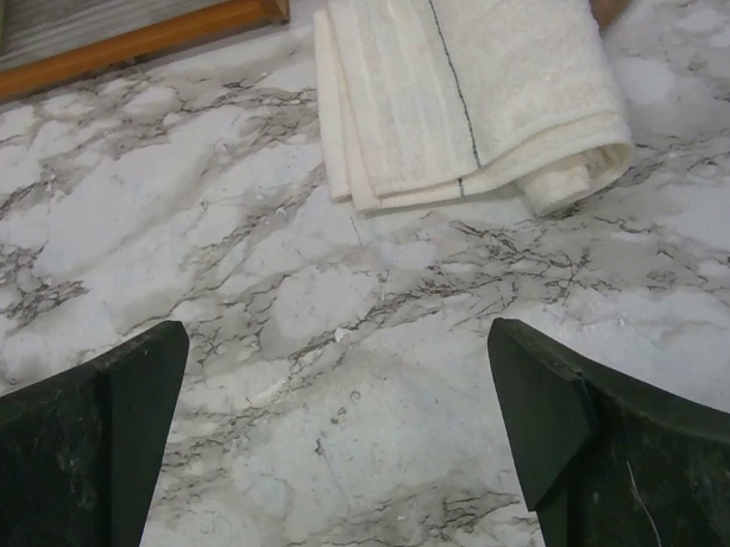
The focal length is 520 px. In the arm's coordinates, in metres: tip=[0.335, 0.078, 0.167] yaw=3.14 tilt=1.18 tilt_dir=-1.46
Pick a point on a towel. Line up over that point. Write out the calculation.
Towel: pixel (471, 102)
Spot straight below the gripper: (418, 374)
Offset right in the picture ≈ 0.042 m
Offset up in the picture ≈ 0.154 m
Picture right, in the arm's axes = (cos(yaw), sin(yaw)) = (cos(3.14), sin(3.14)) = (-1.000, 0.002)
Picture up, in the arm's axes = (-sin(yaw), cos(yaw)) = (-0.002, -1.000)
Move = offset right · picture right + offset up · picture up = 0.042 · (-1.000, 0.002) + 0.154 · (-0.002, -1.000) = (-0.042, -0.154) m
New position = tip + move = (0.335, 0.078) + (-0.042, -0.154) = (0.293, -0.076) m
Distance to move = √((-0.042)² + (-0.154)²) = 0.160 m
Lined up to begin with (within 0.02 m)? 0.160 ≥ 0.02, so no
